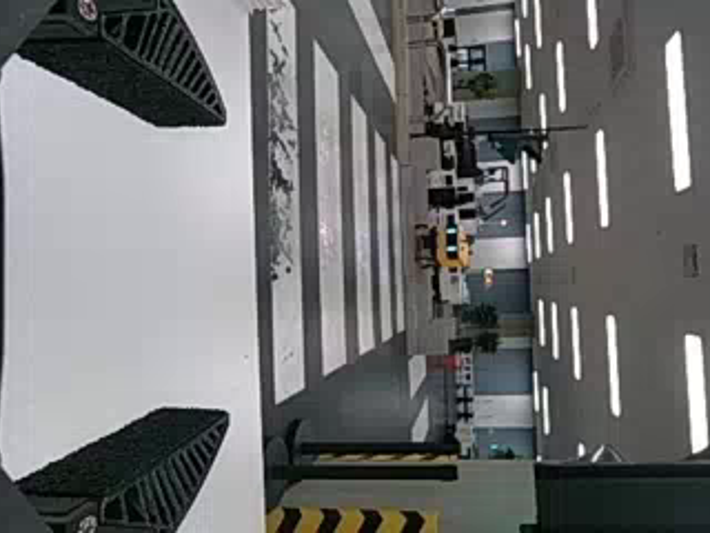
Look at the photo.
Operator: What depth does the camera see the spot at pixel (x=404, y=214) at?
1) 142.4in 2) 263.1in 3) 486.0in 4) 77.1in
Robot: 2) 263.1in
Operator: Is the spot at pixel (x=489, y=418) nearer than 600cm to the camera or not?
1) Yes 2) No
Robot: 2) No
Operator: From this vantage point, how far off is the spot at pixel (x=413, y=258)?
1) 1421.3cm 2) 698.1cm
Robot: 2) 698.1cm
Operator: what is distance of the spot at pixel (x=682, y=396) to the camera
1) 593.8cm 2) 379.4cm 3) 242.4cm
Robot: 2) 379.4cm
